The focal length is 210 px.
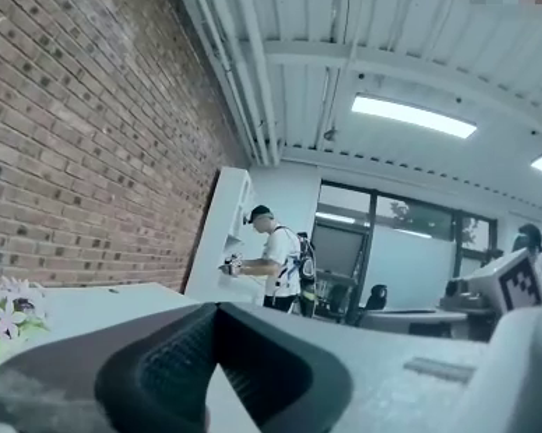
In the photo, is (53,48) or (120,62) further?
(120,62)

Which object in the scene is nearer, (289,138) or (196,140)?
(196,140)

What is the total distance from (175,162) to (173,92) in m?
0.469

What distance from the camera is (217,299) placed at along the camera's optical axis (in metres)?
1.724

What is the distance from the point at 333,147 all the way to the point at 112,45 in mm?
2958

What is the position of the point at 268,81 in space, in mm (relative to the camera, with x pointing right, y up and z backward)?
(34, 1108, -1569)

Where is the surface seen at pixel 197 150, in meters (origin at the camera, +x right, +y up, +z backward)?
(-0.568, 0.530, -1.546)

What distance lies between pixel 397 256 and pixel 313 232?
1351 millimetres

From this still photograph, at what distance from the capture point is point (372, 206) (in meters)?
3.343

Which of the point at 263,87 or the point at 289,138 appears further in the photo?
the point at 289,138

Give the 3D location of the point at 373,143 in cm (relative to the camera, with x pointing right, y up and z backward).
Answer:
(139.8, 92.7, -271.9)

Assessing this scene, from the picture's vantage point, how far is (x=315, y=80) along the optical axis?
188.8 centimetres

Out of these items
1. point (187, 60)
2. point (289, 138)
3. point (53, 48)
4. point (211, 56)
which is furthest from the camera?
point (289, 138)

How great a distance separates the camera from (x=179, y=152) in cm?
131.1

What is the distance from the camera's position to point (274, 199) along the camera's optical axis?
3.140 metres

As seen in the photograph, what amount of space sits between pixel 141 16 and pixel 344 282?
3640mm

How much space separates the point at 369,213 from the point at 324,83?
2123mm

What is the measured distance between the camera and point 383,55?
1.386 metres

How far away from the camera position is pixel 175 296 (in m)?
1.204

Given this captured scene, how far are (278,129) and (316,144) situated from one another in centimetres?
62.5

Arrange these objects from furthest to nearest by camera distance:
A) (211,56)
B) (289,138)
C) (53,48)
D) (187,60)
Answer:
(289,138)
(211,56)
(187,60)
(53,48)

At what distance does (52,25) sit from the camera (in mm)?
279

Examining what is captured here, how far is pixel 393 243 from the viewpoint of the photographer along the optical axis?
3236mm
